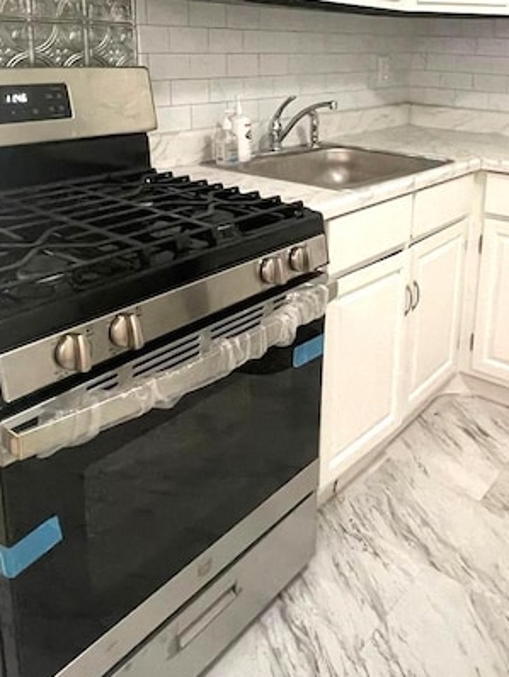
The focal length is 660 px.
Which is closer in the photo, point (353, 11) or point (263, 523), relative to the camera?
point (263, 523)

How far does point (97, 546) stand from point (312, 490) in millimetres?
663

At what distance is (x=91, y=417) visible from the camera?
1.03 metres

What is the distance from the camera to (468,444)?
7.66ft

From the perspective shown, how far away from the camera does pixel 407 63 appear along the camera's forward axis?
280 cm

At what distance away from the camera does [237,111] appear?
2042mm

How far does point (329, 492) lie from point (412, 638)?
48cm

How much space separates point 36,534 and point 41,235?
0.50 meters

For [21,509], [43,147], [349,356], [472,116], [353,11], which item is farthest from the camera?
[472,116]

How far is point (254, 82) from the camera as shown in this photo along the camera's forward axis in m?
2.09

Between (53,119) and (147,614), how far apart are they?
1.06 metres

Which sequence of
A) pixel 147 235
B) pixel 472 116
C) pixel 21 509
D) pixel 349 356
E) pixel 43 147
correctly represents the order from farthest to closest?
pixel 472 116, pixel 349 356, pixel 43 147, pixel 147 235, pixel 21 509

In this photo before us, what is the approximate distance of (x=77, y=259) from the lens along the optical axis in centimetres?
109

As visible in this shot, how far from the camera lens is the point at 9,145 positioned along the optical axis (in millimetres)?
1465

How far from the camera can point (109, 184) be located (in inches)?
64.3

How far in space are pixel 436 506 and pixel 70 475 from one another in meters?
1.32

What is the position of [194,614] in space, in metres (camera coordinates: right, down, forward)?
(-0.11, 0.52, 1.45)

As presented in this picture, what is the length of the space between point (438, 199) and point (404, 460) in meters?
0.86

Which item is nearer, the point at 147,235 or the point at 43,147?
the point at 147,235

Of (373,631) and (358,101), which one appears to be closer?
(373,631)

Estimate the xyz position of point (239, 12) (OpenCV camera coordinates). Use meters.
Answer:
(-0.05, -1.04, 1.95)

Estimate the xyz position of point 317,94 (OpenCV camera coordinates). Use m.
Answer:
(0.24, -0.93, 2.37)

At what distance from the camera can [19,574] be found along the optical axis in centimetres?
106
